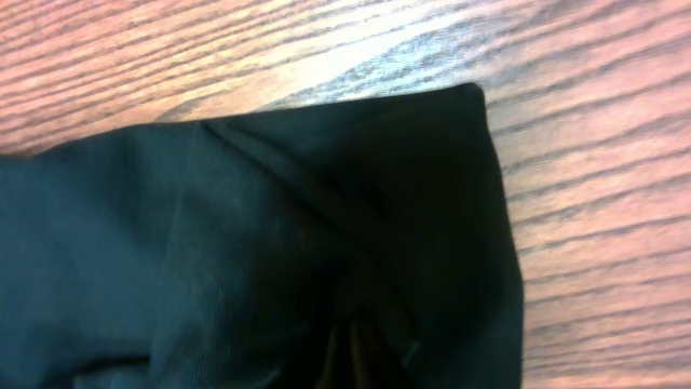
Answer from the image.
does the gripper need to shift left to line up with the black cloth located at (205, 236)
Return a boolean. True
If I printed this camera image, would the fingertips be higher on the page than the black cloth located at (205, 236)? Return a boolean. False
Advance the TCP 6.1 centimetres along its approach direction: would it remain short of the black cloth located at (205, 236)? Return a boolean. False
